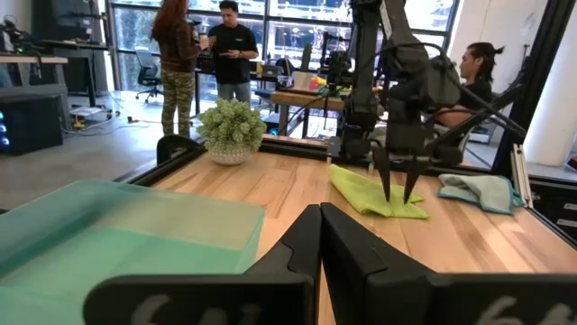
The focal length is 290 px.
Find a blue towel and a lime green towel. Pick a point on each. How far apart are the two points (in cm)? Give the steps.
Blue towel: at (485, 190), depth: about 59.4 cm
Lime green towel: at (359, 189), depth: about 56.9 cm
Difference in the image plane: about 26.6 cm
Depth difference = 59.4 - 56.9 = 2.5 cm
Total distance = sqrt(difference in the image plane^2 + depth difference^2) = sqrt(26.6^2 + 2.5^2) = 26.7 cm
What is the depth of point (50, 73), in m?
3.22
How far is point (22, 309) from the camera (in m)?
0.27
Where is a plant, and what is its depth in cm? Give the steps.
Pixel: (233, 129)
Edge pixels: (203, 124), (266, 127)
Apparent size = sqrt((266 - 203)^2 + (127 - 124)^2) = 63 px
Physical size: about 13.5 cm
Depth = focal length * physical size / apparent size = 290 * 13.5 / 63 = 62.1 cm
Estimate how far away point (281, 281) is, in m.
0.04
